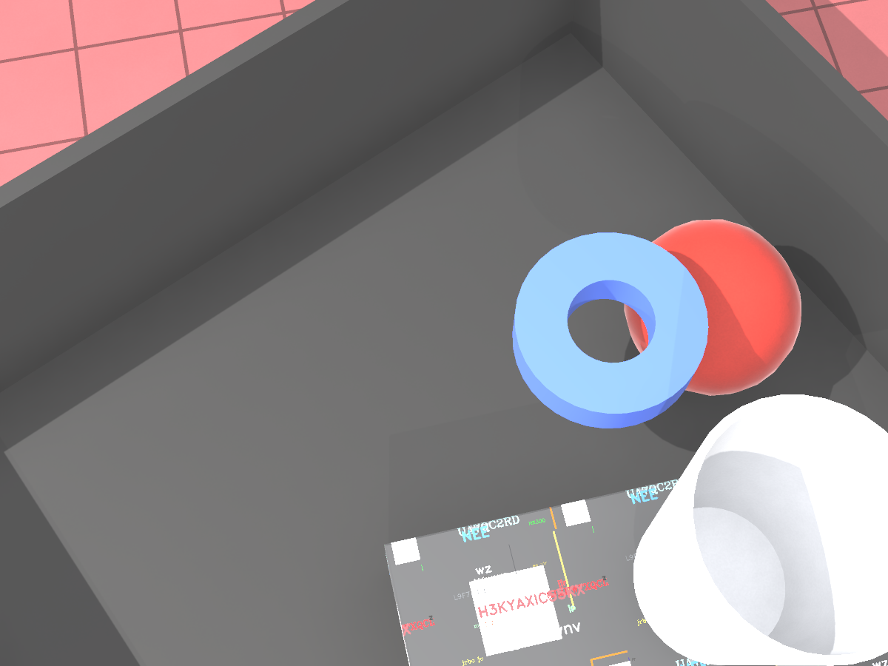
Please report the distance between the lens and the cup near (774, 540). The cup near (774, 540) sits about 50.3 cm away.
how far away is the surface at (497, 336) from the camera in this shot Approximately 58.6 cm.
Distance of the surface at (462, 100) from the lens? Around 63.3 cm.
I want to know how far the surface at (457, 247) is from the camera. It's about 60.3 cm away.
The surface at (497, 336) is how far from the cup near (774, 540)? Estimated: 14.8 cm.
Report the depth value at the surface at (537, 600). Looks like 50.4 cm.
